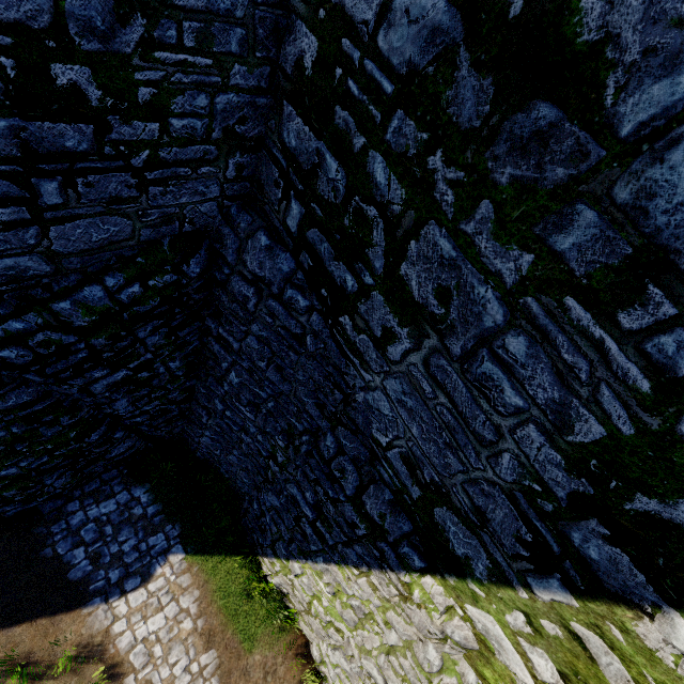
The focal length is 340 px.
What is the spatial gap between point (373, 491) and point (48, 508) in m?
7.69

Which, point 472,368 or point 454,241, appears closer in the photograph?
point 454,241

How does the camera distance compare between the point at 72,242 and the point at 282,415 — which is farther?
the point at 282,415

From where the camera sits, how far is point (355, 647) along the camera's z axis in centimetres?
695

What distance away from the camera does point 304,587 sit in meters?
7.50

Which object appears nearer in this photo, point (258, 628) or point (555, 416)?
point (555, 416)

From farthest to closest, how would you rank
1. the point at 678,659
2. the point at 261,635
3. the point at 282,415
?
the point at 261,635 > the point at 282,415 > the point at 678,659

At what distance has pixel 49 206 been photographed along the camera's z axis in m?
3.62

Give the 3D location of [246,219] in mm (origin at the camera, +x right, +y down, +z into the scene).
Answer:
(-1403, -1795, 5016)

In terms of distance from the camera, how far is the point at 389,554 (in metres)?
5.20

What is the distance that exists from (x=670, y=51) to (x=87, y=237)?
17.5 ft

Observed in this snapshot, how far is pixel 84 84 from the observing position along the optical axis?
2.93 meters

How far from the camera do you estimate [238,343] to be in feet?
20.1

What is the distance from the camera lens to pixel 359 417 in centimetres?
490

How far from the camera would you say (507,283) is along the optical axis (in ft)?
8.61

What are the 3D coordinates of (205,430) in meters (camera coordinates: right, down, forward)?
(-3.19, 2.06, 8.00)

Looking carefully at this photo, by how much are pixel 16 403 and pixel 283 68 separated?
6014 mm

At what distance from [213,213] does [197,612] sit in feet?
28.6

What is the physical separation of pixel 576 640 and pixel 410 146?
4884 millimetres

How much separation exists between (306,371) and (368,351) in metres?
1.45

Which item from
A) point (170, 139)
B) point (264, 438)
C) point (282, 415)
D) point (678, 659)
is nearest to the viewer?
point (678, 659)

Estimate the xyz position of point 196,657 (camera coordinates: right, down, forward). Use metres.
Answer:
(-3.20, 6.94, 7.51)

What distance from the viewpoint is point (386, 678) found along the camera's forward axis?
6.25 m
